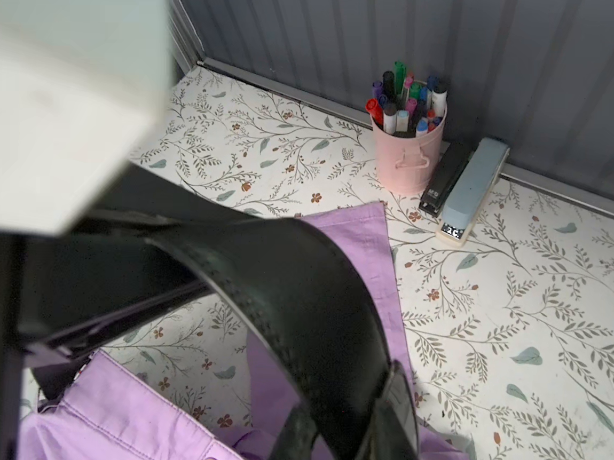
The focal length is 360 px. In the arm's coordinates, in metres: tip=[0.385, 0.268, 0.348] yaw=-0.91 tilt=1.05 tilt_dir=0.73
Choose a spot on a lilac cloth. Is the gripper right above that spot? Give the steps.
Lilac cloth: pixel (113, 453)
Spot straight below the gripper: (347, 421)
Error right in the picture: about -0.182 m
Error up in the picture: about -0.003 m
Picture right, in the arm's axes = (cos(yaw), sin(yaw)) = (cos(-0.91), sin(-0.91)) = (0.614, -0.790)
Picture up, in the arm's axes = (-sin(yaw), cos(yaw)) = (0.790, 0.614)
Move = error right * picture right + error up * picture up = -0.182 * (0.614, -0.790) + (-0.003) * (0.790, 0.614) = (-0.114, 0.142) m
Target = tip + move = (0.385, 0.268) + (-0.114, 0.142) = (0.271, 0.410) m
Length of the move = sqrt((-0.114)^2 + 0.142^2) = 0.182 m
Lined up (within 0.02 m)? 0.182 >= 0.02, so no
